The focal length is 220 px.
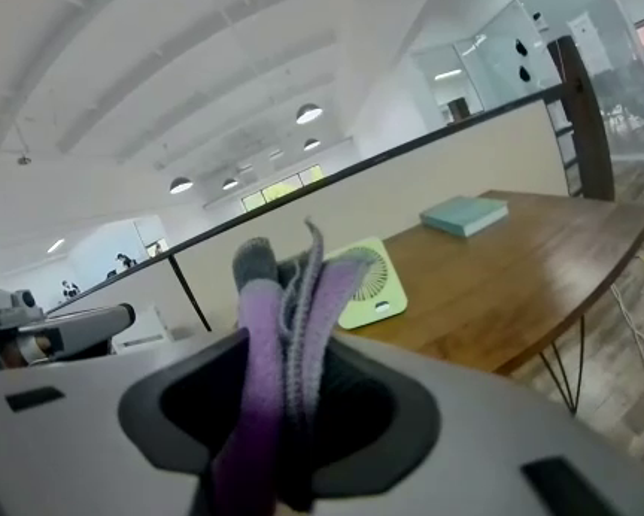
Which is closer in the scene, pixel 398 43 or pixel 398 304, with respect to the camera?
pixel 398 304

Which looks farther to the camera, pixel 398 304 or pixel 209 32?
pixel 209 32

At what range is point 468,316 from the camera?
33.8cm

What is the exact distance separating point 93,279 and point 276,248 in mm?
6877

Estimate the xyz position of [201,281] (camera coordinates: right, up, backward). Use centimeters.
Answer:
(-47.7, -10.6, -82.9)

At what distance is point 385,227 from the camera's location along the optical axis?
2.607 feet

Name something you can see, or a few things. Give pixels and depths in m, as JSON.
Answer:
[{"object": "cloth", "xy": [286, 315], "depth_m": 0.098}]

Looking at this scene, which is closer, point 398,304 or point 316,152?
point 398,304

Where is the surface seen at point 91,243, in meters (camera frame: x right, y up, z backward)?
(-6.120, 0.108, -4.170)

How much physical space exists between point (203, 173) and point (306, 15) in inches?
198.84

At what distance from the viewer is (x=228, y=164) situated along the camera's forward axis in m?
6.011

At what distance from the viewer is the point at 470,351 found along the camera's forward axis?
28.2cm

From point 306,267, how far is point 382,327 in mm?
350

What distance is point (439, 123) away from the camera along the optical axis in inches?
121.65

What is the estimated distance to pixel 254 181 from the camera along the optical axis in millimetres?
6234

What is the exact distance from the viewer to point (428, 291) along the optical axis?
0.444 metres

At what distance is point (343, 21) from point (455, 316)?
4.478 m

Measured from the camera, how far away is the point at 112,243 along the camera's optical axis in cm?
444.0
